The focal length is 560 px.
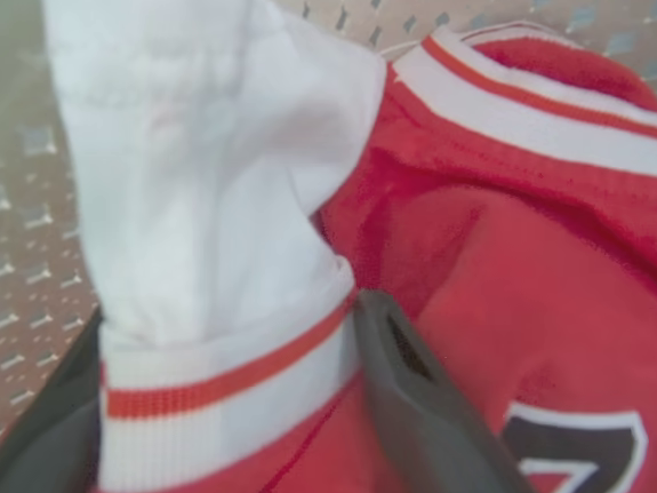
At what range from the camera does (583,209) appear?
120 mm

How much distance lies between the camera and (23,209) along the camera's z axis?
0.11 meters

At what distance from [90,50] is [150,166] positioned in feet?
0.05

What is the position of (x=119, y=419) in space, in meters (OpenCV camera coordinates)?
(-0.029, 0.024, 0.075)

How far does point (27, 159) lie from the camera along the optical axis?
0.10m

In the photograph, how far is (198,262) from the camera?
0.08m

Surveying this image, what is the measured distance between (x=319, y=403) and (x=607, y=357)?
0.162 ft

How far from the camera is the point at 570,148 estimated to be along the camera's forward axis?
0.13 metres

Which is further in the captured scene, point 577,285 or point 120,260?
point 577,285

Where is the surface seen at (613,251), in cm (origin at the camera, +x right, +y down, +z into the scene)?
(5.7, 0.1, 11.9)

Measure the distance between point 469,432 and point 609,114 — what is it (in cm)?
8.9

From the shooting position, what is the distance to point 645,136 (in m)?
0.13

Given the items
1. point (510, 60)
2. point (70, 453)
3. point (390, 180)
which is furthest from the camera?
point (510, 60)

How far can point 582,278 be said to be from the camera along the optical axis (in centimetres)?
10.9

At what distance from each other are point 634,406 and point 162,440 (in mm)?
75

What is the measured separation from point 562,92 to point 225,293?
0.10m

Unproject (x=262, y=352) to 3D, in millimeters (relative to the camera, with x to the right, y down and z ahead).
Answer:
(-10, 16, 85)

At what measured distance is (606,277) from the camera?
0.367ft

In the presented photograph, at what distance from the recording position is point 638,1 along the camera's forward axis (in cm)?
14.6

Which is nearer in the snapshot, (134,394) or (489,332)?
(134,394)

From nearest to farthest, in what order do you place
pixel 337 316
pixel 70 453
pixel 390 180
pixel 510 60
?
pixel 70 453
pixel 337 316
pixel 390 180
pixel 510 60

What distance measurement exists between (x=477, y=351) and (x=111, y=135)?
0.225 ft

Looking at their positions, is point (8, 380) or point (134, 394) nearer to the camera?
point (134, 394)
